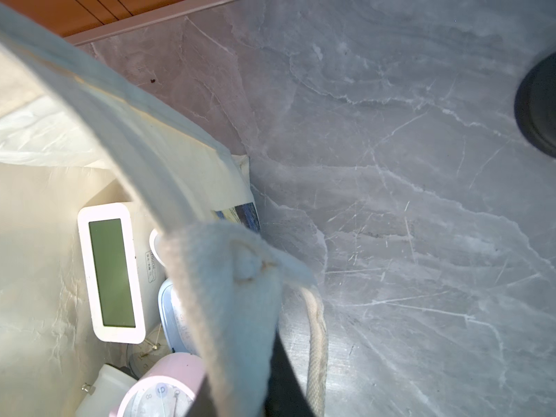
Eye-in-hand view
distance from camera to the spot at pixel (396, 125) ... 303 mm
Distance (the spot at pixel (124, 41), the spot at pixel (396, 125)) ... 471 mm
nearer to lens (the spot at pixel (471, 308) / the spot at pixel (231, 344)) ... The spot at pixel (231, 344)
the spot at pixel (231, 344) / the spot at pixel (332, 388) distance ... 313 mm
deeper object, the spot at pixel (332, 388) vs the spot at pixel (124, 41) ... The spot at pixel (124, 41)
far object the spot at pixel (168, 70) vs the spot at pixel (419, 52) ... The spot at pixel (168, 70)
